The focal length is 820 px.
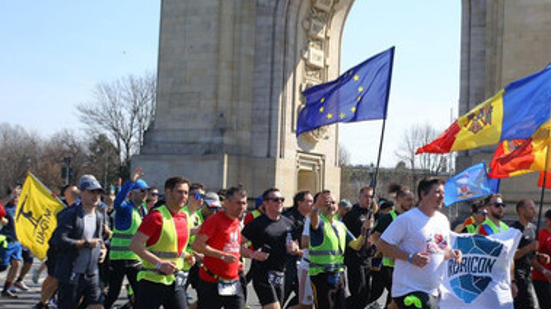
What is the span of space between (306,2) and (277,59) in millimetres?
2511

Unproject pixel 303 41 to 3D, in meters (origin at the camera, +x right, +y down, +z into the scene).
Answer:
(1.06, -4.17, 30.26)

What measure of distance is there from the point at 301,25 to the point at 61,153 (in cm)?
4281

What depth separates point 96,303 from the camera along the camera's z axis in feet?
28.3

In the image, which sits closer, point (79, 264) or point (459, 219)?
point (79, 264)

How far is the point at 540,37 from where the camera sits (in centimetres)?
2386

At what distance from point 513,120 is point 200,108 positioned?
713 inches

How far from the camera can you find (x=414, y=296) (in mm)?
6753

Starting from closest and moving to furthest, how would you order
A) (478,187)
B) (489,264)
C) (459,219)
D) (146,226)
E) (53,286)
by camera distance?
1. (146,226)
2. (489,264)
3. (53,286)
4. (478,187)
5. (459,219)

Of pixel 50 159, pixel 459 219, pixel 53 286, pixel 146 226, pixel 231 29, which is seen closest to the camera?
pixel 146 226

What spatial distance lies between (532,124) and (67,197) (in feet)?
23.3

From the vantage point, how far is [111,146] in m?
58.2

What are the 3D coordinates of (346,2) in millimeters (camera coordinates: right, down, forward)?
(2763, -5940, 31844)

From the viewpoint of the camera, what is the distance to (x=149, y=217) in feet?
23.8

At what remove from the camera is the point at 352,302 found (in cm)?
1033

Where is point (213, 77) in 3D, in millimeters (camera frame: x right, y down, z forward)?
(-2189, -2717, 29295)

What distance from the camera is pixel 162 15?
30.5 m

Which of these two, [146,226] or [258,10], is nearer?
[146,226]

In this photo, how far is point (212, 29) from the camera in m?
29.5

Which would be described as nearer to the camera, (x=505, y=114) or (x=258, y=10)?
(x=505, y=114)

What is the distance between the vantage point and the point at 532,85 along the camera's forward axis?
40.8 ft

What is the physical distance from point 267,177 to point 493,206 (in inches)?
756

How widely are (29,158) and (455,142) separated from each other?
65476 millimetres
